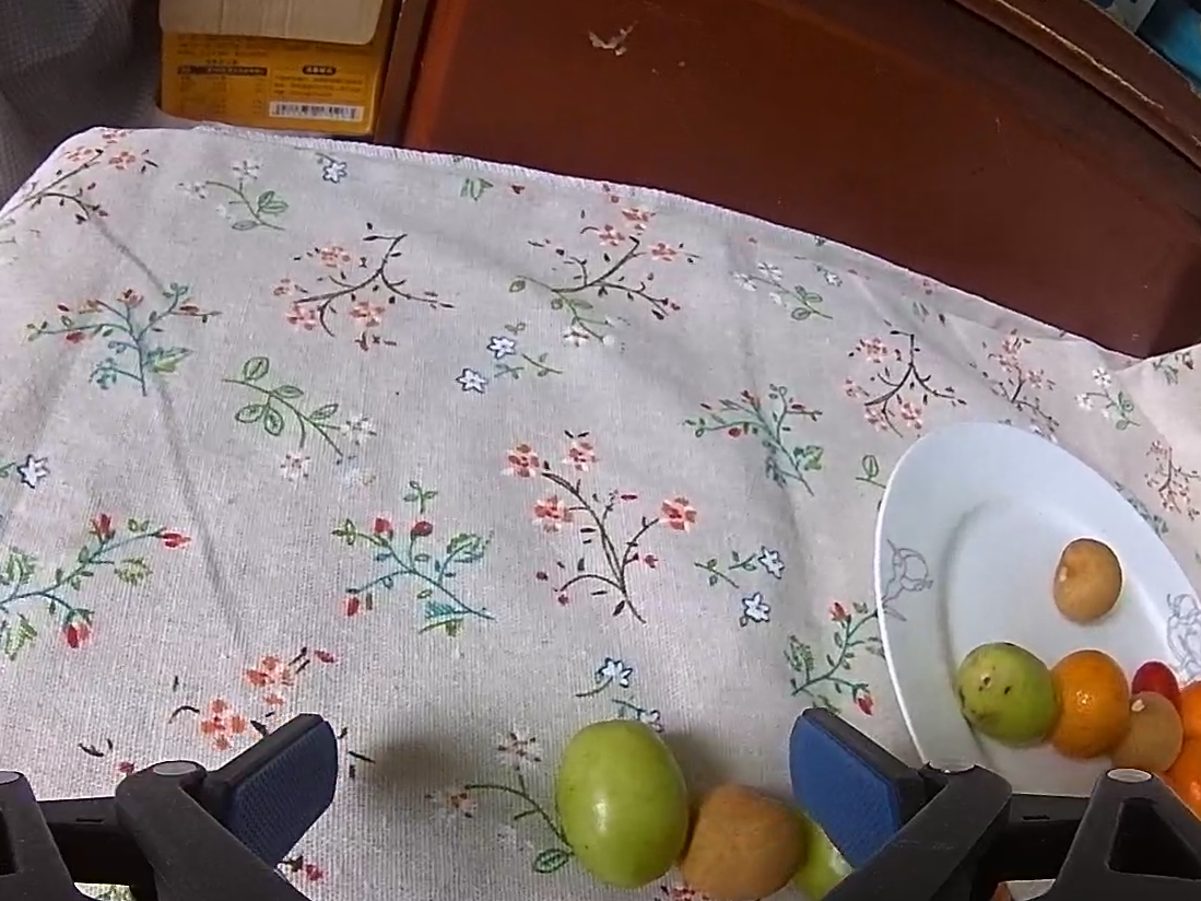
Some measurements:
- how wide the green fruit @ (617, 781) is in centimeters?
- ~2.7 cm
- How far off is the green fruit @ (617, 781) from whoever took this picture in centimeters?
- ~16.1 cm
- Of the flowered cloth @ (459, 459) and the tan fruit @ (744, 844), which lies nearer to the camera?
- the tan fruit
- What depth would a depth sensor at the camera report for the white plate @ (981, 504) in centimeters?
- ~27.0 cm
